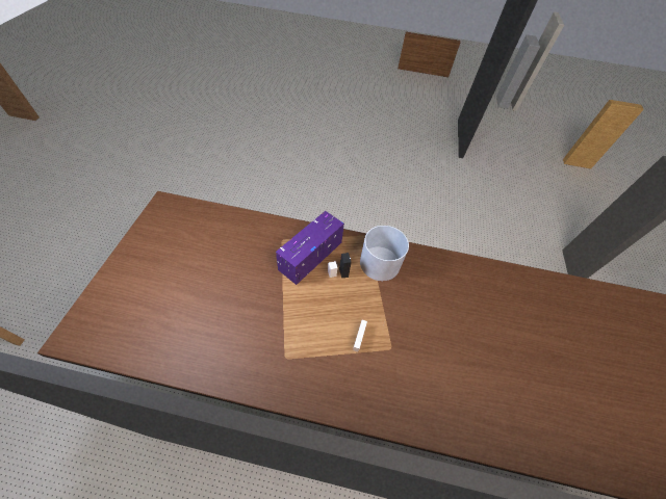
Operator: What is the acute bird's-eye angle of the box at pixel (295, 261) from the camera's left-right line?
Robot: 50°.
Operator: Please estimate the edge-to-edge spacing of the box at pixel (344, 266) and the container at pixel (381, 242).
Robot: 4.9 cm.
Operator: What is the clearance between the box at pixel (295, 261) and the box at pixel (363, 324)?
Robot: 22.7 cm.
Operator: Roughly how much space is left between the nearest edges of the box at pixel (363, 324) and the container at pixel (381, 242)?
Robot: 15.9 cm.
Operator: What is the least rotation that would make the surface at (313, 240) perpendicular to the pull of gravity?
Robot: 1°.
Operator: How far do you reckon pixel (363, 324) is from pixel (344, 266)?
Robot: 18.0 cm.
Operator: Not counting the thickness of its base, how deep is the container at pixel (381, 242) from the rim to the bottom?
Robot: 11.1 cm.
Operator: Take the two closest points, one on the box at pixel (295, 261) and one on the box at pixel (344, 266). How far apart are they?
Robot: 6.1 cm.
